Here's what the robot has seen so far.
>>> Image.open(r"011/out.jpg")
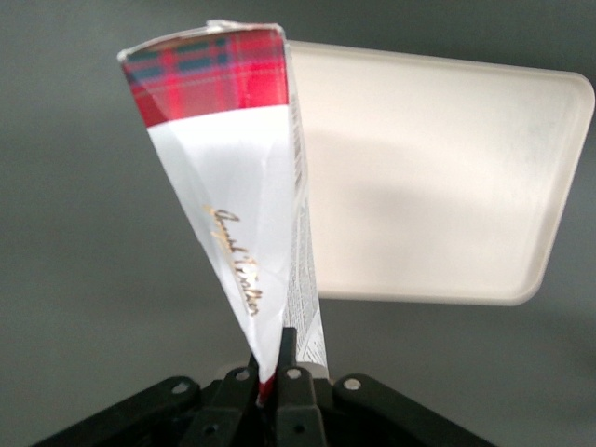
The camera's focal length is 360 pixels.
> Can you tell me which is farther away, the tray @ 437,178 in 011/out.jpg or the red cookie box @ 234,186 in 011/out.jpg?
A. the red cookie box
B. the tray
B.
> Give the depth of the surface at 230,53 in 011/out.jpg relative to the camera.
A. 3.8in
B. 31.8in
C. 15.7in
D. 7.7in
A.
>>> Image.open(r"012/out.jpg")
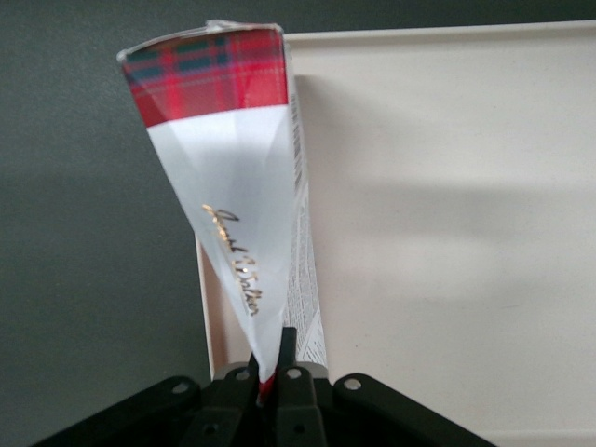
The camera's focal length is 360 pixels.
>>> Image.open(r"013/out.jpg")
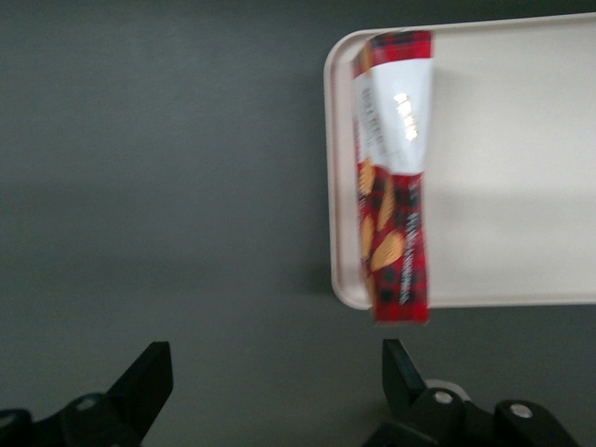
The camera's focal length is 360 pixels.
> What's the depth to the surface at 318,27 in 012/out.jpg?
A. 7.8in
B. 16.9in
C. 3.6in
A.
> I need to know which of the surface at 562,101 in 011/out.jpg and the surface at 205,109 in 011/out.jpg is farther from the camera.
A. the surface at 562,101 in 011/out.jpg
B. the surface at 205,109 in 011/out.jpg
A.
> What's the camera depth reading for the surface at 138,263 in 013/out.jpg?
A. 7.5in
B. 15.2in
B.
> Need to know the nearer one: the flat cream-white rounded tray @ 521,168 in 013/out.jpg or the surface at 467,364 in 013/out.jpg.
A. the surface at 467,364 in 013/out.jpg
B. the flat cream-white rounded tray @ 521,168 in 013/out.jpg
B.
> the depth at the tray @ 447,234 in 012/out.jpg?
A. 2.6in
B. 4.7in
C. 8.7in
C.
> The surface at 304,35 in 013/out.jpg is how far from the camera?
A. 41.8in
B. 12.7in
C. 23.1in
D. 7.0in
B.
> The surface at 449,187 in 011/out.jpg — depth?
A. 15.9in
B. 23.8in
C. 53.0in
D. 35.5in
A.
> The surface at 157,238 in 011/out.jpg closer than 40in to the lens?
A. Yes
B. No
A.
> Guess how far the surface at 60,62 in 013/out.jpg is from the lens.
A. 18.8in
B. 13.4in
B.
